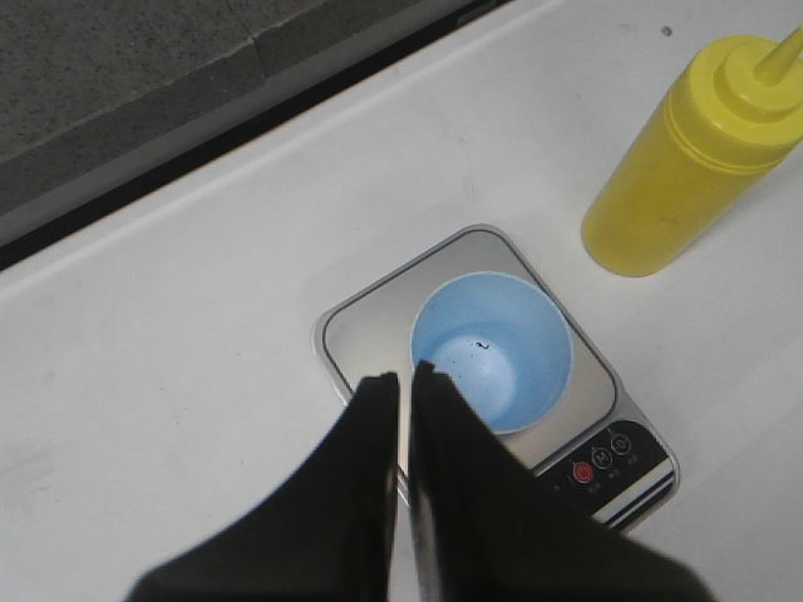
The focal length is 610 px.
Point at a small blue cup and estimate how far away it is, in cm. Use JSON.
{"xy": [489, 329], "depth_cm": 34.0}
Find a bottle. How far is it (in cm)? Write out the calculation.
Location: (725, 122)
Edge pixels: (658, 107), (748, 187)
Size in pixels = √((748 − 658)² + (187 − 107)²) = 120 px
Physical size ≈ 5.7 cm
Depth = focal length × physical size ÷ size in pixels = 610 × 5.7 ÷ 120 = 29.0 cm
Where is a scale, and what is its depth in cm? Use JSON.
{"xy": [595, 450], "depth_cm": 35.8}
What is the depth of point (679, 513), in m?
0.368
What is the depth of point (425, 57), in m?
0.488
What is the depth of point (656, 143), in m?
0.308
